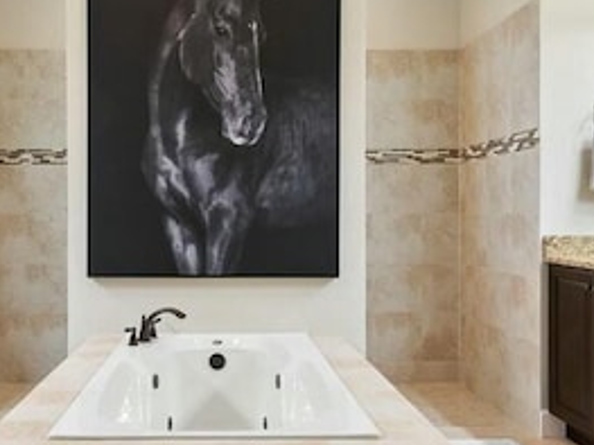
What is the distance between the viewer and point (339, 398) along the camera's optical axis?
2324 millimetres

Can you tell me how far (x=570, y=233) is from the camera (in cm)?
390

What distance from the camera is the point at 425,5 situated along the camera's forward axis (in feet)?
16.5

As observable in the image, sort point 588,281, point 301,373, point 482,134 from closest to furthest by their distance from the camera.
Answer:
point 301,373 < point 588,281 < point 482,134

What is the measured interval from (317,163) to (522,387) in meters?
1.58

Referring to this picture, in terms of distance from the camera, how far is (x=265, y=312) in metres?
3.78

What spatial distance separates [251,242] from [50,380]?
1489 mm

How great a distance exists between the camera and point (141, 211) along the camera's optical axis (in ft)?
12.1

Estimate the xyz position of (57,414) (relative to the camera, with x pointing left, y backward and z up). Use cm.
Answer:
(68, -206, -54)

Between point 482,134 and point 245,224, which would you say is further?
point 482,134

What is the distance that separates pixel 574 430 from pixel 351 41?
2148 millimetres

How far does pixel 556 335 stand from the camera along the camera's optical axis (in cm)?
377

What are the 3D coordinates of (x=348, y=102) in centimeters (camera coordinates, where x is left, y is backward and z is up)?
(-24, -381, 60)

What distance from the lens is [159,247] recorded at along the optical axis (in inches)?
145

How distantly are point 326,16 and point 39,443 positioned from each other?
8.64 ft

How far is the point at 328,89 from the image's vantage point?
3772mm

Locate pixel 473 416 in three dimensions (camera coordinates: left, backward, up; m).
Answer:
(-0.93, -4.19, -1.04)

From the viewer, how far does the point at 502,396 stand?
4288 millimetres

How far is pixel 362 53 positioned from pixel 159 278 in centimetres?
152

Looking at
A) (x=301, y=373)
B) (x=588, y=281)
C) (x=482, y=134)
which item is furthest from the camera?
(x=482, y=134)

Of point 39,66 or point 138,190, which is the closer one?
point 138,190

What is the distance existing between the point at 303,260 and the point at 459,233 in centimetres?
161

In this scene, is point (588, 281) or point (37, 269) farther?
point (37, 269)
